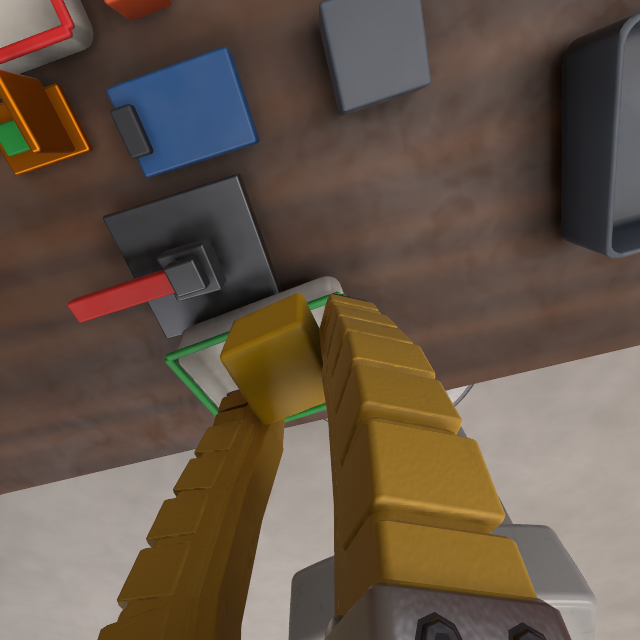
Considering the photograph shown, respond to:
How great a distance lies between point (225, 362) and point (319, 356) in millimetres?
28

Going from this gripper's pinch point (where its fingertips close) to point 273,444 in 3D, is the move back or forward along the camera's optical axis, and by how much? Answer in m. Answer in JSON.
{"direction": "back", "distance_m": 0.020}

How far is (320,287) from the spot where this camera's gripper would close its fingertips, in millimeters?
122

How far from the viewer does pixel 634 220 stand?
0.265 meters

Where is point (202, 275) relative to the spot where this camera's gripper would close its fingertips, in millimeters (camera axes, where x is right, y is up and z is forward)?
(-79, 56, 98)

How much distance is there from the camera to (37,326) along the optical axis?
0.302 m

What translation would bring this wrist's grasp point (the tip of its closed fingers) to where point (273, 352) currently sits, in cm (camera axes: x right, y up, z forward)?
(-1.6, 1.7, -3.1)

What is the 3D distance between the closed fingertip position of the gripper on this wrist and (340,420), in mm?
73

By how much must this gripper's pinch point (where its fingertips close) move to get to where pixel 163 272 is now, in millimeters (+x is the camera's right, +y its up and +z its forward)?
(-104, 57, 98)

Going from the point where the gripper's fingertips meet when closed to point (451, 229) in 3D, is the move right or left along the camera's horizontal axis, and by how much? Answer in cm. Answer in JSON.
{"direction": "right", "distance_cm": 9.7}

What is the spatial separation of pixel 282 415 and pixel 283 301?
38mm

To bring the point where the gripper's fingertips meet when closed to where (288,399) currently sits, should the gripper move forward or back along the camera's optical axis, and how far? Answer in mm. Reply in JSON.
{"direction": "back", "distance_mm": 24}

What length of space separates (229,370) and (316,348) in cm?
2.7

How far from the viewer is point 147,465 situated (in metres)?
1.526

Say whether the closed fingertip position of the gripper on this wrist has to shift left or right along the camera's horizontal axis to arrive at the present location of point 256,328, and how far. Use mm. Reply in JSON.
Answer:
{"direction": "left", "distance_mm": 22}

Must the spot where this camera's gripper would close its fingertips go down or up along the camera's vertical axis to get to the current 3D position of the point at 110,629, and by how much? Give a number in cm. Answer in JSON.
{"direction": "down", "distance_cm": 3.7}

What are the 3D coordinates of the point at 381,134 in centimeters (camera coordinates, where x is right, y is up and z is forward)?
(4.2, 12.5, 24.4)

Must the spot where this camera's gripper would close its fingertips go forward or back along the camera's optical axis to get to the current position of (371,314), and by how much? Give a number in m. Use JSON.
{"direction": "back", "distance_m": 0.036}

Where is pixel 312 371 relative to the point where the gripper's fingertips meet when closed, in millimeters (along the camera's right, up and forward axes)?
(-4, 11, -28)

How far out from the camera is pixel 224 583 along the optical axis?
78 mm
